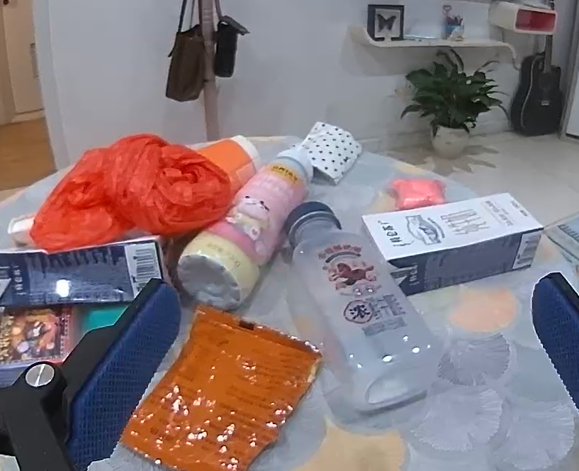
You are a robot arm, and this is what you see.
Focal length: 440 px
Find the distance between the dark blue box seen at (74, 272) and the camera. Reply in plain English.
264 millimeters from the camera.
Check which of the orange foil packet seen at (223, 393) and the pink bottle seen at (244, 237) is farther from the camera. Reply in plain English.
The pink bottle sits farther back.
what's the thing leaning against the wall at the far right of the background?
a black guitar
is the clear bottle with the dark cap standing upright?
No, it's lying on its side.
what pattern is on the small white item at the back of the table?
dark polka dots
